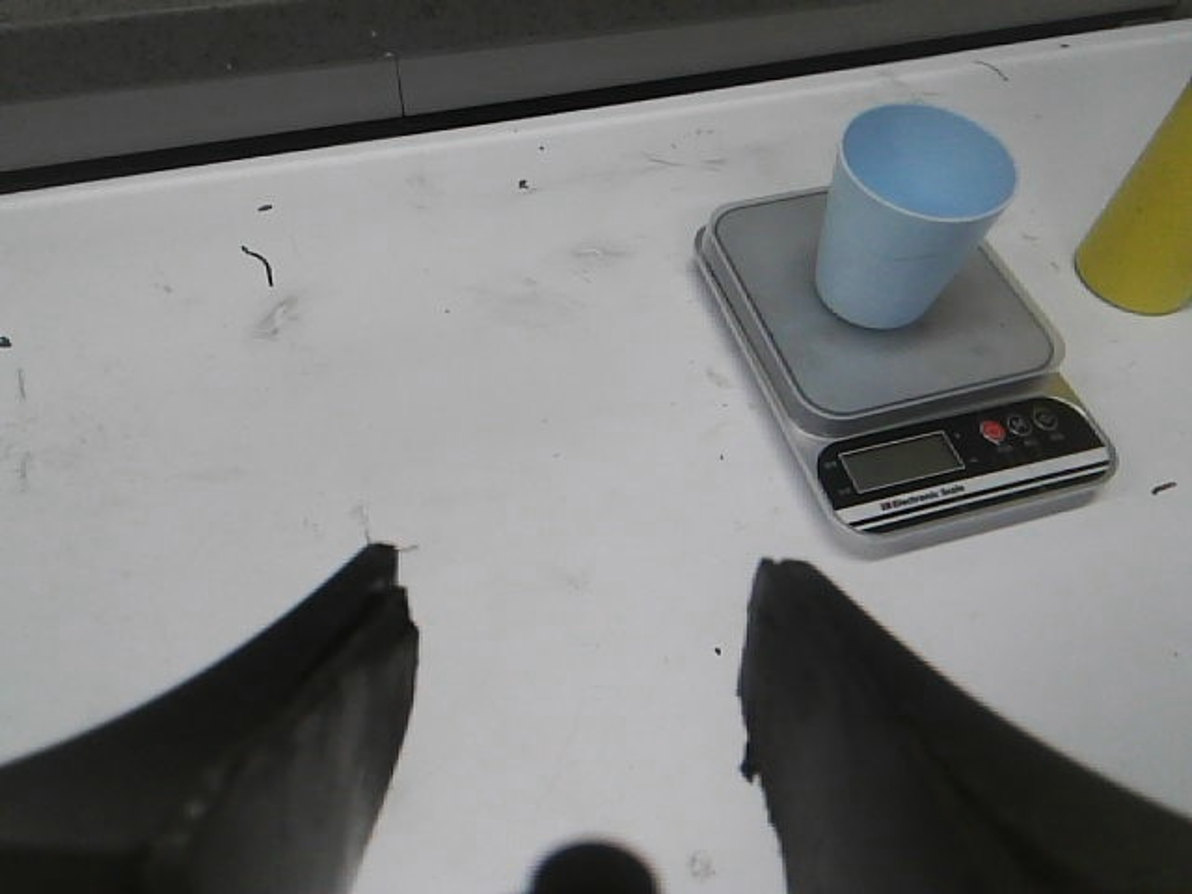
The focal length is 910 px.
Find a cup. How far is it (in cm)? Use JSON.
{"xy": [924, 177], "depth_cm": 42.7}
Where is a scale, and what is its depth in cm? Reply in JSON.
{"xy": [934, 429], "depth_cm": 42.7}
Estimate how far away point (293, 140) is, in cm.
55.9
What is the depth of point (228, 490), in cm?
41.2
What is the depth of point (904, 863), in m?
0.078
